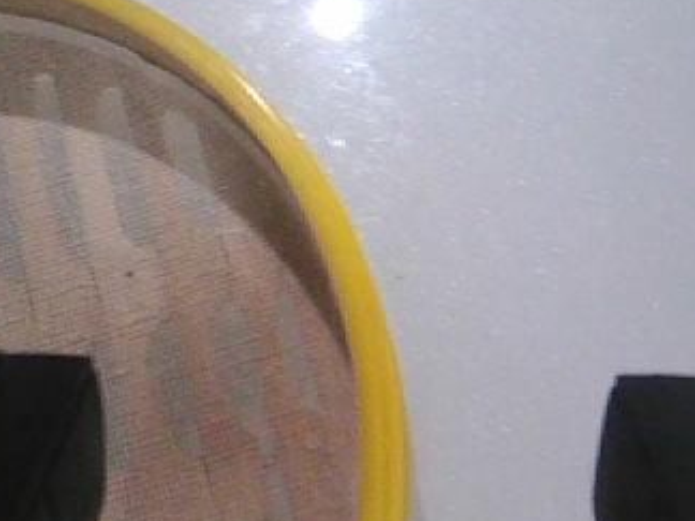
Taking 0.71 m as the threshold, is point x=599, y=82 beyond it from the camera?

No.

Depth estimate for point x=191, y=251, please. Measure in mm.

Roughly 263 mm from the viewpoint.

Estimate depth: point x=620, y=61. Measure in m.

0.286 m.

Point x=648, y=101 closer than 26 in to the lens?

Yes.

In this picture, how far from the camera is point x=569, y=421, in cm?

Looks like 26.4 cm.

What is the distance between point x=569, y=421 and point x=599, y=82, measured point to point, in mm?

approx 92 mm

